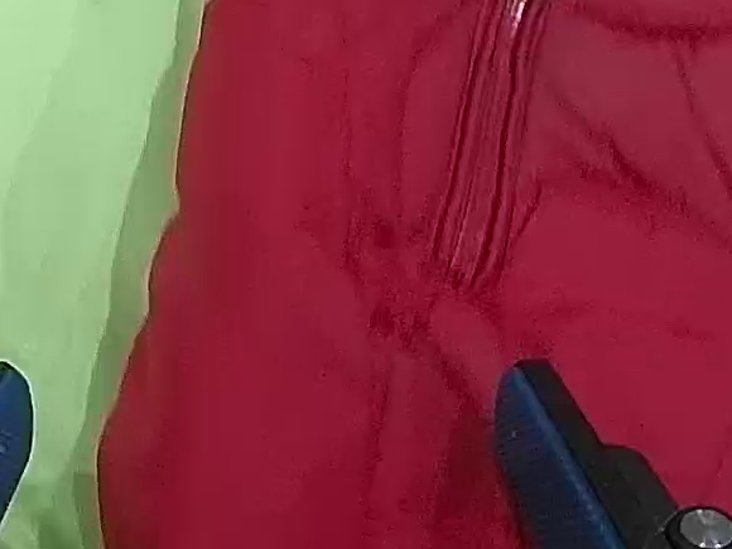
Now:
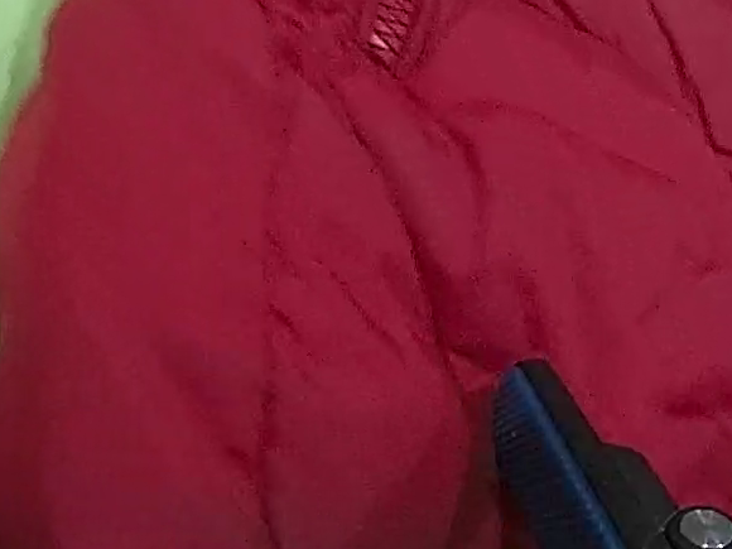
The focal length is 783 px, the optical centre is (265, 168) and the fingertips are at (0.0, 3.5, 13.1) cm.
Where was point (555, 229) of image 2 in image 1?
[626, 413]
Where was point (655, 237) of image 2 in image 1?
[719, 401]
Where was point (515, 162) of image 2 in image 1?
[589, 361]
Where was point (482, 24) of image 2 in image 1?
[554, 213]
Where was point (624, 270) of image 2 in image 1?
[688, 440]
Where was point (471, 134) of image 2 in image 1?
[547, 341]
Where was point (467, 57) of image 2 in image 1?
[541, 255]
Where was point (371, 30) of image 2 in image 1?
[452, 250]
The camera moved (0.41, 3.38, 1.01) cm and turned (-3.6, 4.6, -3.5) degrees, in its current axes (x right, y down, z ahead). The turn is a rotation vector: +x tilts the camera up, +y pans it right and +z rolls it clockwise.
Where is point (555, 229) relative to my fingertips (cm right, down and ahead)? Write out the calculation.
In image 1: (626, 413)
Lens distortion: too large to triangulate
Estimated depth ≈ 13.9 cm
Right of the camera ≈ 5.4 cm
Down from the camera ≈ 1.1 cm
Offset = (right, down, depth) − fingertips = (5.4, 1.1, 13.9) − (0.0, 3.5, 13.1) = (5.4, -2.4, 0.8) cm
Between the fingers? no
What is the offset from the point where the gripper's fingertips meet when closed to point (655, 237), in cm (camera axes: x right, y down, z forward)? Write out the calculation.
In image 1: (719, 401)
Lens distortion: too large to triangulate
Estimated depth ≈ 15.3 cm
Right of the camera ≈ 8.4 cm
Down from the camera ≈ 1.5 cm
Offset = (right, down, depth) − fingertips = (8.4, 1.5, 15.3) − (0.0, 3.5, 13.1) = (8.4, -2.0, 2.2) cm
Between the fingers? no
